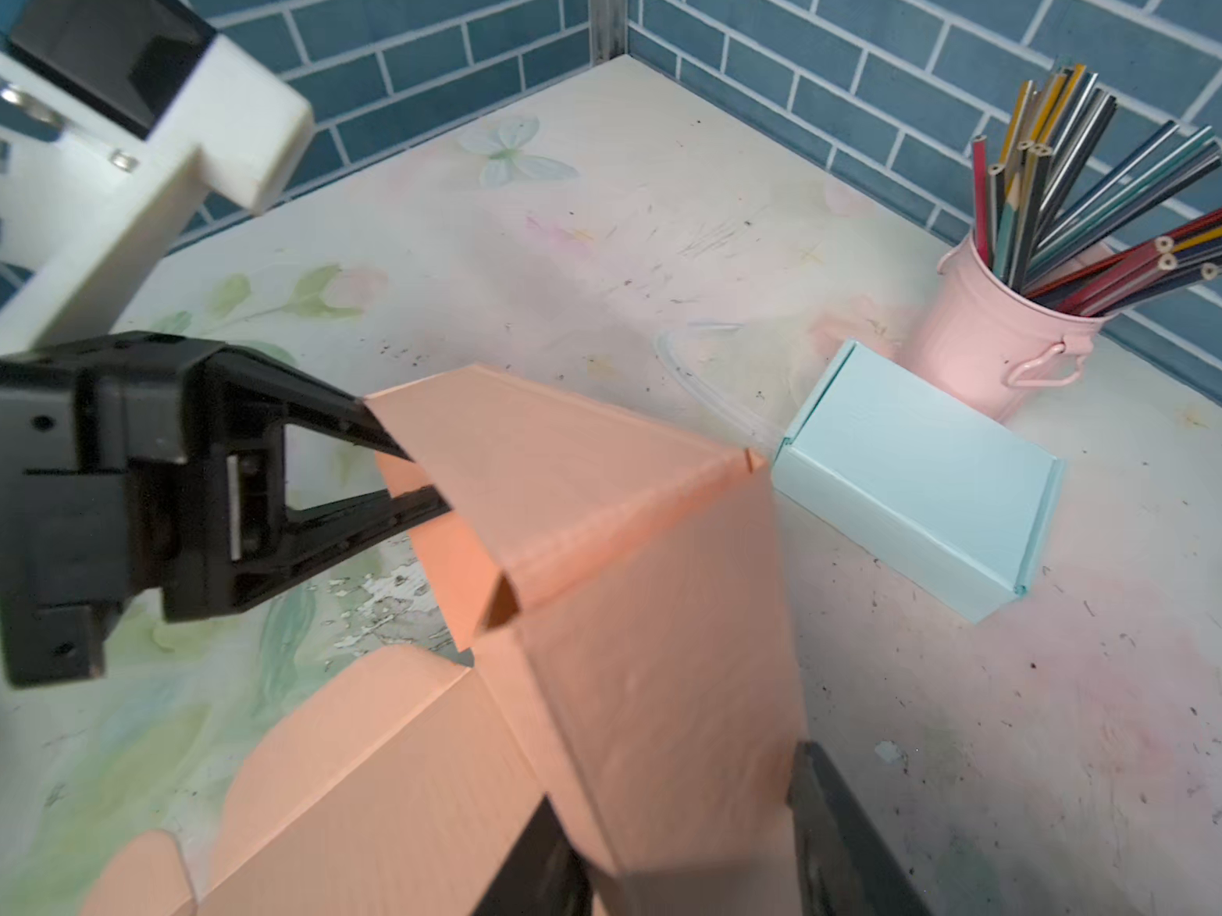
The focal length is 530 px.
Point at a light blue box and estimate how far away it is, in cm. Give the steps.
Location: (896, 461)
Edges: (880, 558), (967, 407)
Size in pixels = √((967 − 880)² + (558 − 407)²) = 174 px
Physical size ≈ 11.1 cm
Distance from the camera = focal length × physical size ÷ size in pixels = 530 × 11.1 ÷ 174 = 33.8 cm
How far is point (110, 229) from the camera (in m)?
0.124
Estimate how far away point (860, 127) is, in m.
0.534
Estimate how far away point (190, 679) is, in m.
0.259
